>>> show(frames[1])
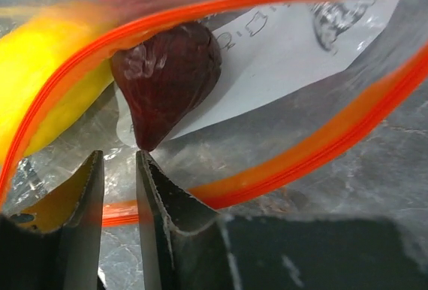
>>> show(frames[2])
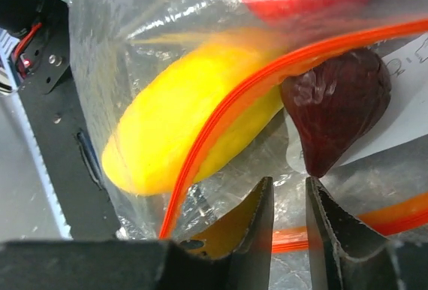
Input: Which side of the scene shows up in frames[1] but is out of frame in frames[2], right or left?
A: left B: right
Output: B
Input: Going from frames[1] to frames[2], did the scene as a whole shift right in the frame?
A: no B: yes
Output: B
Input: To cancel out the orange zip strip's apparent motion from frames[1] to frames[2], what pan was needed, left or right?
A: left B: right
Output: B
